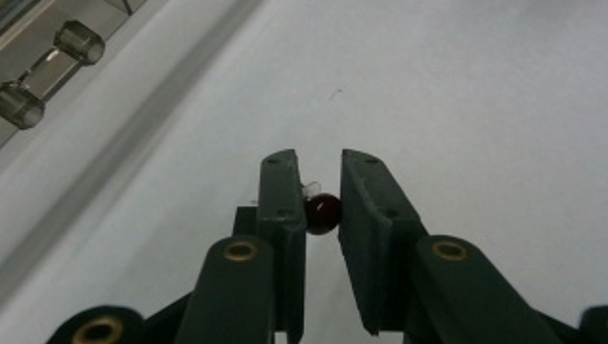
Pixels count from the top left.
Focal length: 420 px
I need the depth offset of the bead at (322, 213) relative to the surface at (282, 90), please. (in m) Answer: -0.077 m
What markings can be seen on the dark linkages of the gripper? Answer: They have round, brass-coloured rings set into them.
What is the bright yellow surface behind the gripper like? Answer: It's whitish-grey, not yellow.
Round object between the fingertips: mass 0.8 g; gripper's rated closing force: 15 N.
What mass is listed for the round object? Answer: Its listed mass is 0.8 g.
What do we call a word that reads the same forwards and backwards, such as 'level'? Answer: Such a word is called a palindrome.
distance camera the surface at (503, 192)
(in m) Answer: 0.153 m
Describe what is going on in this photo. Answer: A dark two-fingered gripper reaches in from the bottom of the view, with a small, shiny, dark red round object between its fingertips. Behind it is a pale, mostly bare surface. Part of a see-through object with tube-like pieces shows in the upper left corner.
